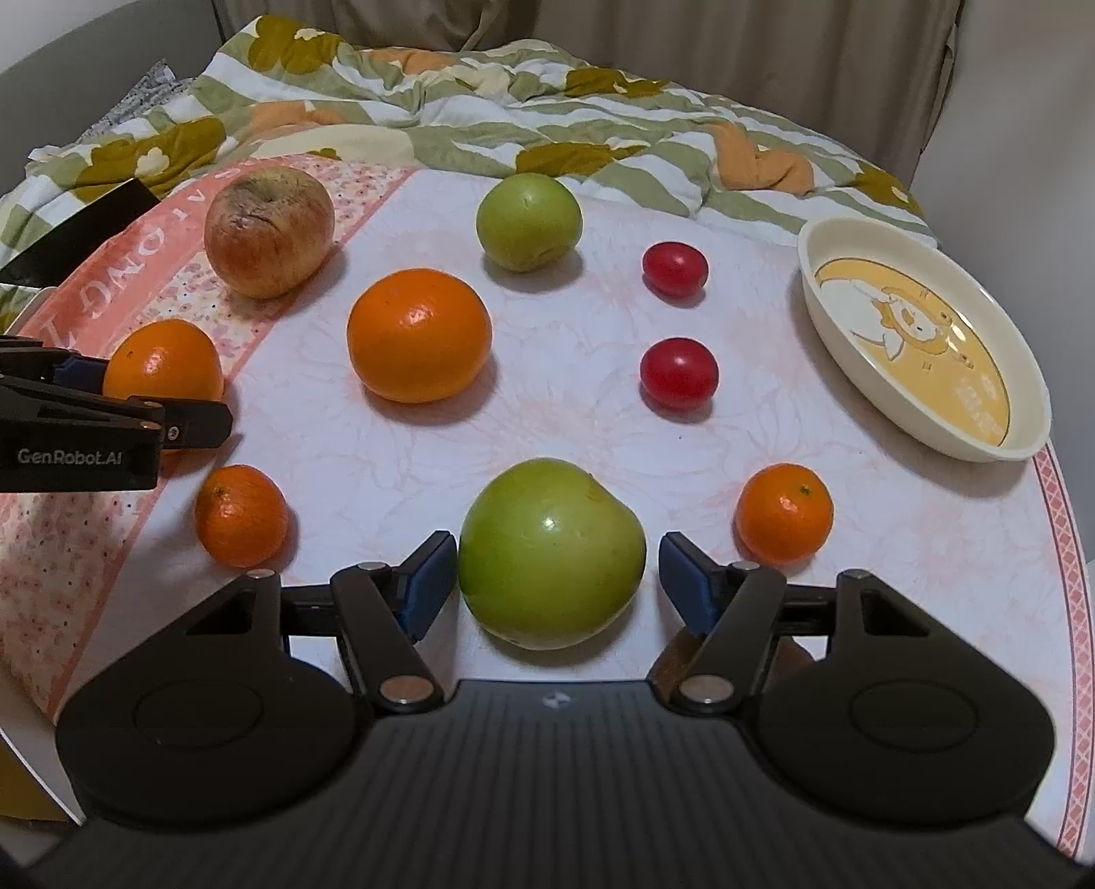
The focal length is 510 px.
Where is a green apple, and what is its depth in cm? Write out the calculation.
Position in the image: (553, 554)
Endpoints: (484, 628), (605, 489)
Size in the image = √((605 − 484)² + (628 − 489)²) = 184 px
Physical size ≈ 4.9 cm
Distance from the camera = focal length × physical size ÷ size in the image = 510 × 4.9 ÷ 184 = 13.6 cm
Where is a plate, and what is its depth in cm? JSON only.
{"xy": [914, 332], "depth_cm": 26.8}
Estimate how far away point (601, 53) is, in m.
1.121
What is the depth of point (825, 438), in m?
0.218
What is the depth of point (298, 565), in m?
0.163
